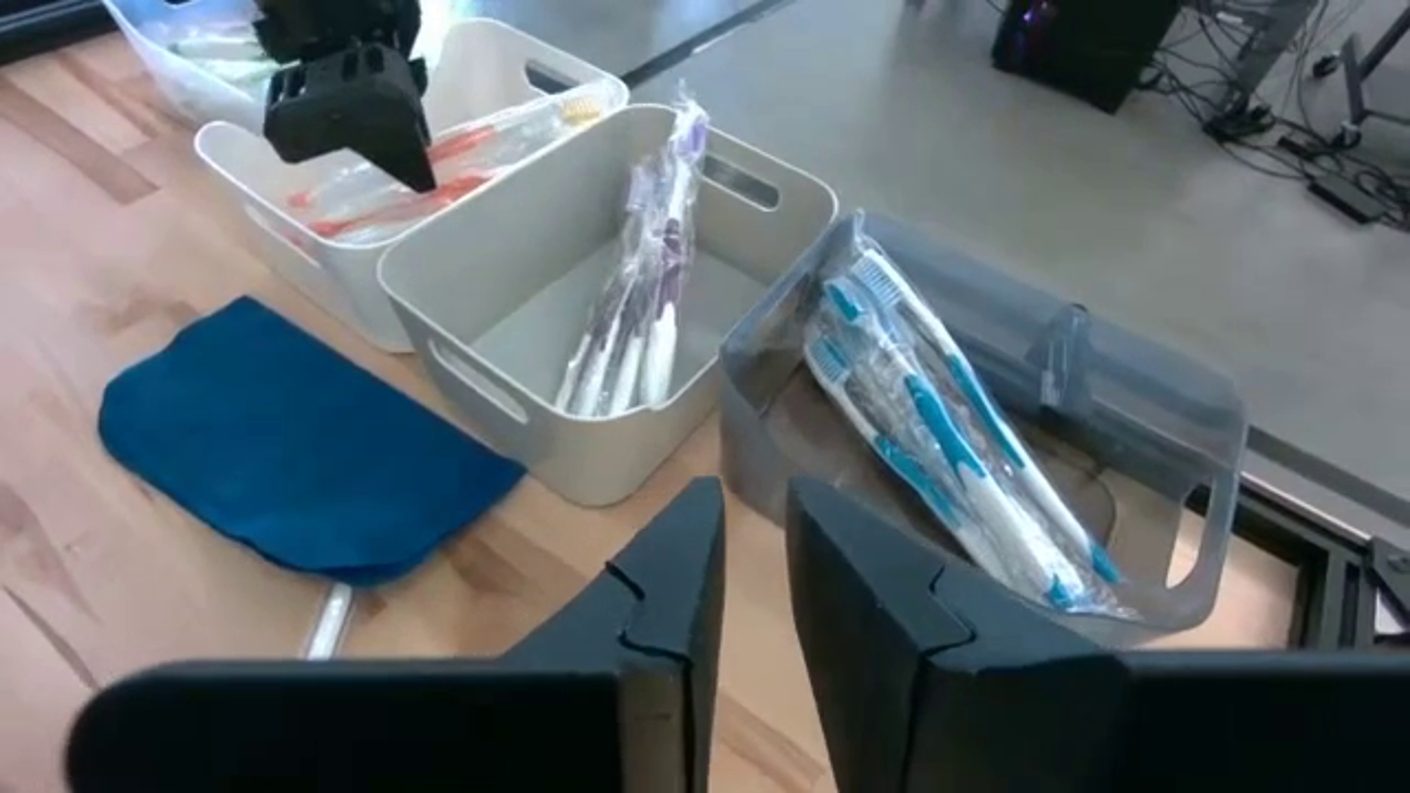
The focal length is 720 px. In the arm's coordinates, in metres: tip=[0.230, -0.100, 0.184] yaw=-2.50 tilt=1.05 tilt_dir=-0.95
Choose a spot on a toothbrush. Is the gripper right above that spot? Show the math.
Toothbrush: at (873, 272)
Where the gripper would land: (710, 781)
Gap right in the picture ≈ 0.077 m
Gap up in the picture ≈ 0.207 m
Picture right, in the arm's axes = (cos(yaw), sin(yaw)) = (cos(-2.50), sin(-2.50)) = (-0.801, -0.598)
Picture up, in the arm's axes = (-sin(yaw), cos(yaw)) = (0.598, -0.801)
Move = gap right × picture right + gap up × picture up = 0.077 × (-0.801, -0.598) + 0.207 × (0.598, -0.801) = (0.062, -0.212) m
Target = tip + move = (0.230, -0.100) + (0.062, -0.212) = (0.292, -0.312) m
Distance to move = √(0.062² + (-0.212)²) = 0.221 m
Lined up (within 0.02 m)? 0.221 ≥ 0.02, so no
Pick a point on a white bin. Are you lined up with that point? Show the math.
White bin: at (496, 274)
Where the gripper would land: (710, 781)
Gap right in the picture ≈ -0.111 m
Gap up in the picture ≈ 0.228 m
Picture right, in the arm's axes = (cos(yaw), sin(yaw)) = (cos(-2.50), sin(-2.50)) = (-0.801, -0.598)
Picture up, in the arm's axes = (-sin(yaw), cos(yaw)) = (0.598, -0.801)
Move = gap right × picture right + gap up × picture up = -0.111 × (-0.801, -0.598) + 0.228 × (0.598, -0.801) = (0.225, -0.116) m
Target = tip + move = (0.230, -0.100) + (0.225, -0.116) = (0.455, -0.216) m
Distance to move = √(0.225² + (-0.116)²) = 0.253 m
Lined up (within 0.02 m)? 0.253 ≥ 0.02, so no
